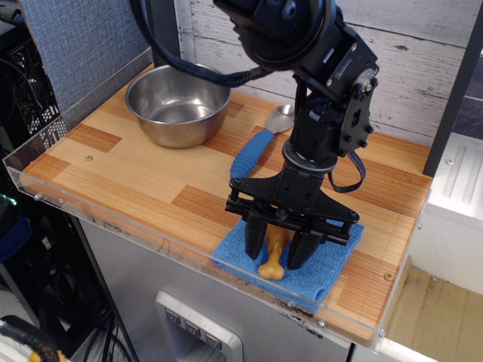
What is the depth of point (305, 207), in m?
0.346
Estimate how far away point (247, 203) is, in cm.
37.0
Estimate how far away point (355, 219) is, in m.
0.353
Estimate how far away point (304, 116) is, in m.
0.309
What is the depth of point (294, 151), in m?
0.325
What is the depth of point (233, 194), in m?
0.363
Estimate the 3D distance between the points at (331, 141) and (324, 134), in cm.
1.1
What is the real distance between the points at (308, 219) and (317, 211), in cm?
2.0
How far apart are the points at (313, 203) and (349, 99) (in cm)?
9.4
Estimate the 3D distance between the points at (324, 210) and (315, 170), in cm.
5.1
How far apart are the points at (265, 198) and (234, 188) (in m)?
0.025
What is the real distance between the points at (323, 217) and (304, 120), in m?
0.083
